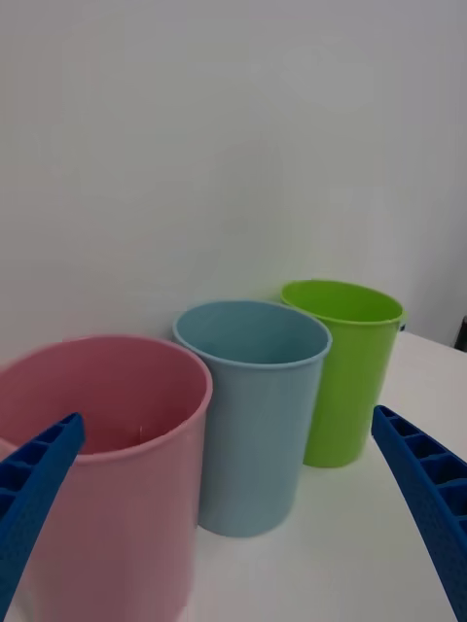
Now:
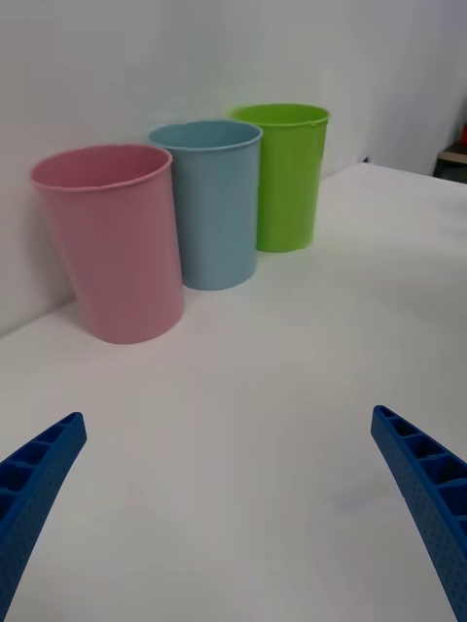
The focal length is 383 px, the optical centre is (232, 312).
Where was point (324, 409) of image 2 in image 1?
out of view
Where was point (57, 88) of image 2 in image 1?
[64, 265]
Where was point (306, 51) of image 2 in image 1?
[358, 227]
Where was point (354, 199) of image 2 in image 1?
[402, 384]
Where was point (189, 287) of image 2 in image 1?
[204, 527]
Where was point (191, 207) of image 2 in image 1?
[224, 432]
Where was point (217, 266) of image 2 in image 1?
[248, 507]
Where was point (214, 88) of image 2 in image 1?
[260, 263]
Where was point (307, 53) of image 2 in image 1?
[359, 229]
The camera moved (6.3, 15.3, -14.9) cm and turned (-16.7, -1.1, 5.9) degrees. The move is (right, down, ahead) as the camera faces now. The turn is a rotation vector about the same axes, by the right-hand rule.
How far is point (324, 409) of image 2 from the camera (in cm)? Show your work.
Same point in image 1: out of view, so can't triangulate
Depth ≈ 43.5 cm
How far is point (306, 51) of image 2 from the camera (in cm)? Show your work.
Same point in image 1: (358, 227)
Lens distortion: small
With the camera's turn undone = (358, 227) rotated by (16.7, 1.1, -5.9) degrees = (366, 81)
Disparity in x = 366 - 306 = 60 px
Pixels from centre = 366 - 232 = 134 px
Depth = (focal length · move right - pixels from centre · move ahead) / disparity = (383 · 6.3 - 134 · (-14.9)) / 60 = (2412.9 - (-1996.6)) / 60 = 4409.5 / 60 = 73.5 cm
